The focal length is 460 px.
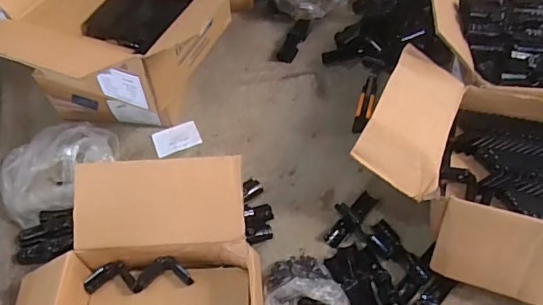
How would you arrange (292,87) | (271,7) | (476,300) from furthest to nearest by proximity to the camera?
(271,7), (292,87), (476,300)

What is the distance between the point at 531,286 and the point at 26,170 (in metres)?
0.919

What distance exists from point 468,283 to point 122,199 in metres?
0.572

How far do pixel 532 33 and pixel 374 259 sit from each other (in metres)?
0.547

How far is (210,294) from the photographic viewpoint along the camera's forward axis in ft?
2.438

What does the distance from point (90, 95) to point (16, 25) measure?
0.188 meters

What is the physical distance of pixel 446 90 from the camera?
2.811 feet

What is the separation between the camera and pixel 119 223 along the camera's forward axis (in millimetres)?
726

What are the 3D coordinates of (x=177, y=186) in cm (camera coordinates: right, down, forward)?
(-15.0, 5.4, 73.4)

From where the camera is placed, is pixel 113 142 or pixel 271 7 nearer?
pixel 113 142

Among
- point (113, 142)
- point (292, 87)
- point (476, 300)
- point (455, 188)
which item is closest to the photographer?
point (476, 300)

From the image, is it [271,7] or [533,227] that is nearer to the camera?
[533,227]

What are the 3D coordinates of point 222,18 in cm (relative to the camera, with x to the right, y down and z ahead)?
(-10.7, -29.4, 100.8)

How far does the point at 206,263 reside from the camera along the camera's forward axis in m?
0.791

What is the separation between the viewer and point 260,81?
43.80 inches

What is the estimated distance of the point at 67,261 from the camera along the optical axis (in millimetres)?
697

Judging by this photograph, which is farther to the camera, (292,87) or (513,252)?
(292,87)

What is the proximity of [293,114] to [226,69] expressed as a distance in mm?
238

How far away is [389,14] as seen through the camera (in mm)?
1076

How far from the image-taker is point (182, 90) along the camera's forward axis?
3.226ft

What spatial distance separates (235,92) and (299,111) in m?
0.170

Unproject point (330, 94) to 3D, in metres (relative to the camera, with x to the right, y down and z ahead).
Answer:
(0.136, -0.133, 1.059)

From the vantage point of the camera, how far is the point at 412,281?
2.544 feet
